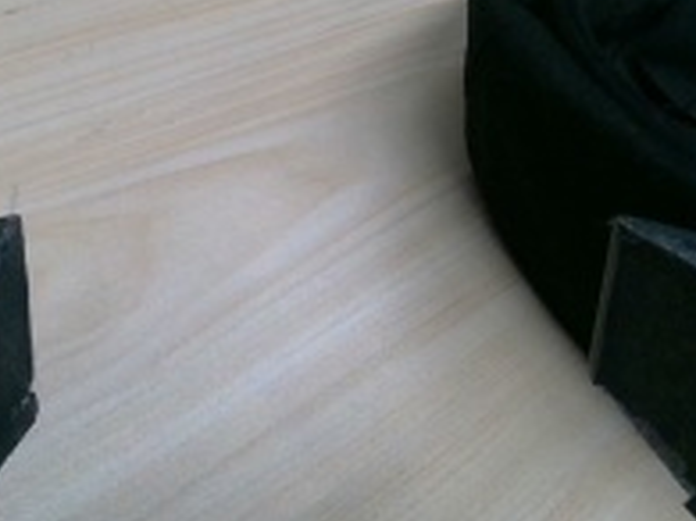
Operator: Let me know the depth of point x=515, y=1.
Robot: 21.0 centimetres
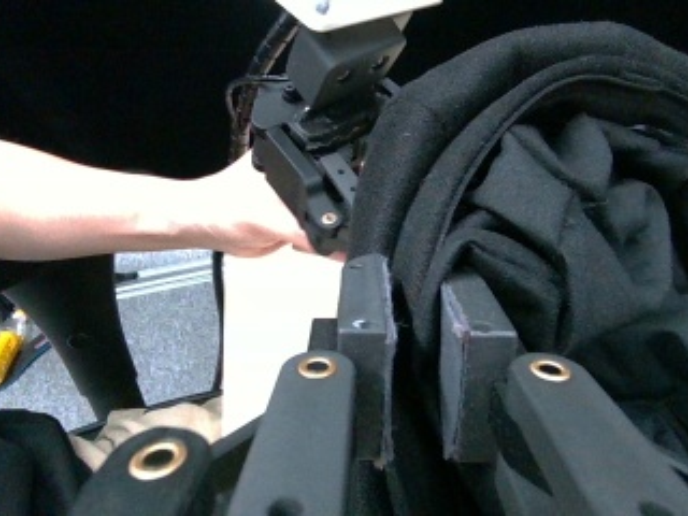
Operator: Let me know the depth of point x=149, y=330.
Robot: 125.1 centimetres
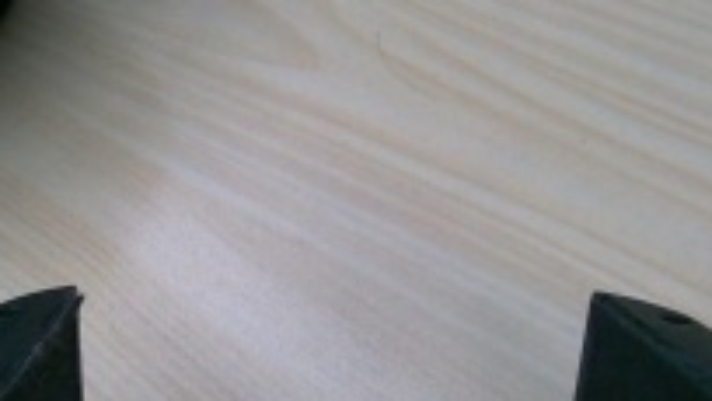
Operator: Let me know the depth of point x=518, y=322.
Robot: 15.2 centimetres
